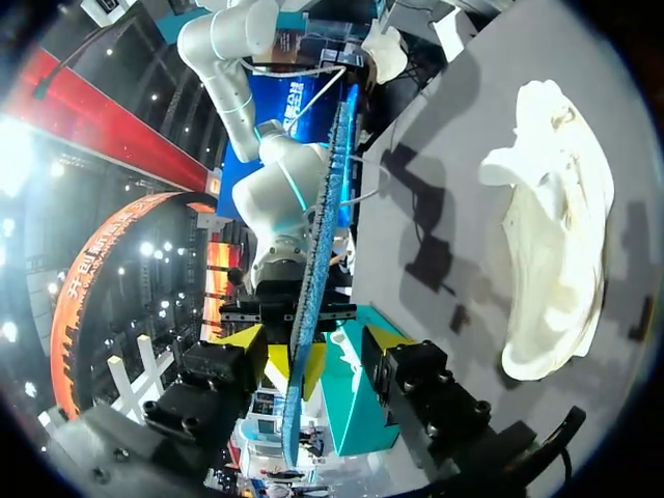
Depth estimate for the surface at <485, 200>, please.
About 0.26 m
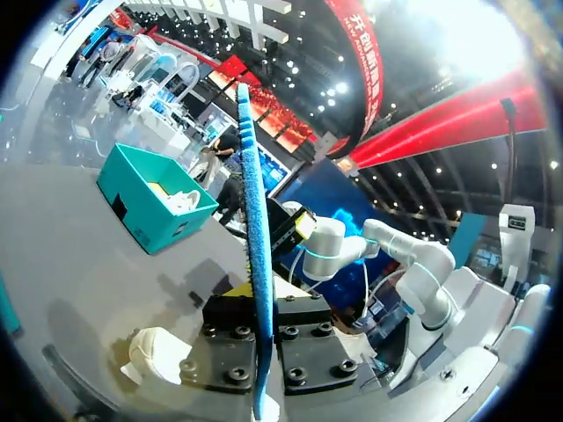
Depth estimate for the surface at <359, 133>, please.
About 4.97 m
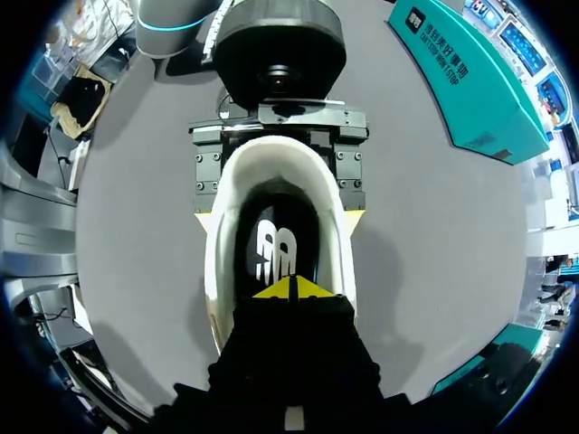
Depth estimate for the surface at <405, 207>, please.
About 0.18 m
